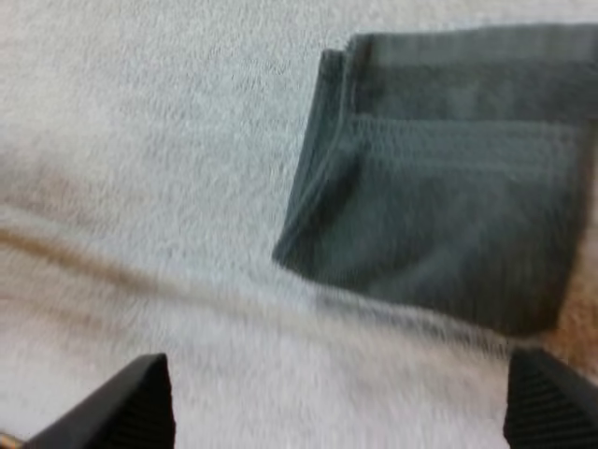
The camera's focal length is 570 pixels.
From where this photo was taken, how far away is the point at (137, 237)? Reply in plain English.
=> From where the picture was taken, the point at (137, 237) is about 0.426 m away.
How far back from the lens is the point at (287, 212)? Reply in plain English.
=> The depth at the point at (287, 212) is 0.371 m.
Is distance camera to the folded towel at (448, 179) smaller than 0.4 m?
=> yes
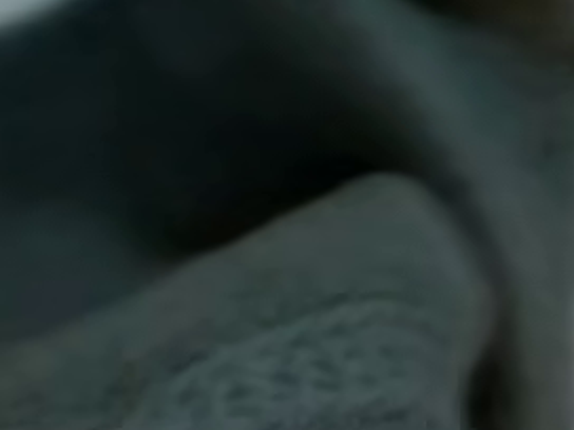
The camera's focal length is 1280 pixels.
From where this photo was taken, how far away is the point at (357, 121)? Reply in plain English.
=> From where the picture was taken, the point at (357, 121) is about 0.303 m away.
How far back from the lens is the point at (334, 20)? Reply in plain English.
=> The depth at the point at (334, 20) is 0.305 m.
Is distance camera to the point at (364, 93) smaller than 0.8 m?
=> yes
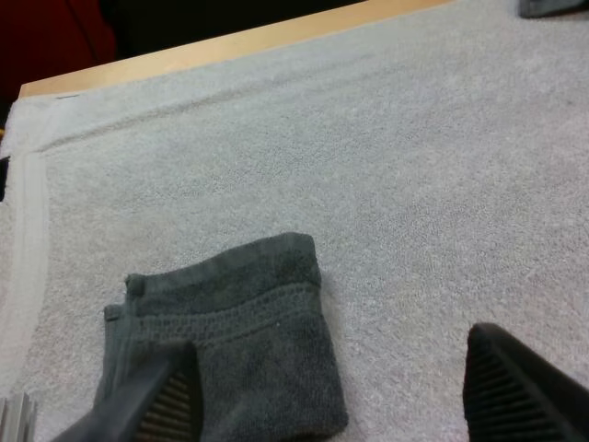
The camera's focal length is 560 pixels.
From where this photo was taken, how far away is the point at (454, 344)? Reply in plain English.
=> From where the picture was taken, the point at (454, 344) is about 0.278 m away.
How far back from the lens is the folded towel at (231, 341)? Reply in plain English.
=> The depth at the folded towel at (231, 341) is 0.279 m.
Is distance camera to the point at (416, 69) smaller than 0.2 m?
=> no
